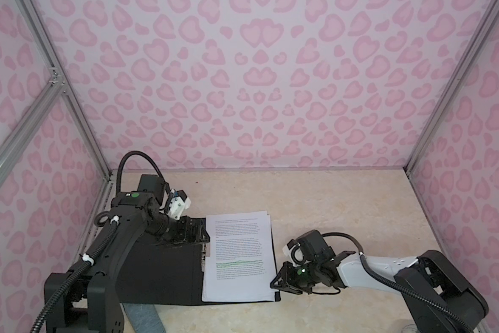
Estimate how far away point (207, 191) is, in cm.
117.1
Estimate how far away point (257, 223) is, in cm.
106.7
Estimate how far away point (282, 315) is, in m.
0.88
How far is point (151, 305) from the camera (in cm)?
87.0
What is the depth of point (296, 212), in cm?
110.6
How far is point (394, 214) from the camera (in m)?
1.10
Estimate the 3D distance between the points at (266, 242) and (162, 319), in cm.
38.5
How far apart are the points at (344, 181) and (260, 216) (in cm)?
36.7
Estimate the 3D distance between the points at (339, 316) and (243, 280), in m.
0.28
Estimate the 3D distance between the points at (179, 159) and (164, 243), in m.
0.52
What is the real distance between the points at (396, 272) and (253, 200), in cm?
64.7
